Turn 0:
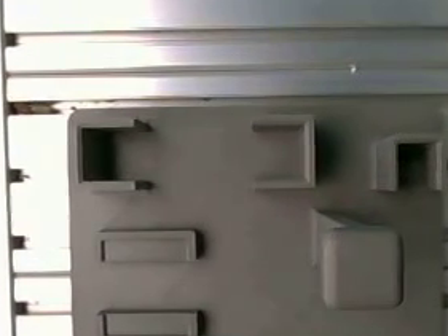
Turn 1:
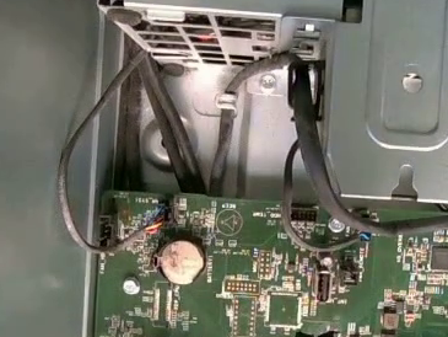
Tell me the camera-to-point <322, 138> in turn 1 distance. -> Measured from the camera, point <322, 138> in turn 1 is 156 mm away.
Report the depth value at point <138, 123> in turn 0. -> The range from the camera to point <138, 123> in turn 0 is 337 mm.
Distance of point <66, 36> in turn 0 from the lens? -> Along the camera's viewing axis, point <66, 36> in turn 0 is 380 mm out.
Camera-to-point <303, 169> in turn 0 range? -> The range from the camera to point <303, 169> in turn 0 is 330 mm.
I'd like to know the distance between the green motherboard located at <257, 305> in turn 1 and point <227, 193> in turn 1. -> A straight line from the green motherboard located at <257, 305> in turn 1 to point <227, 193> in turn 1 would be 57 mm long.
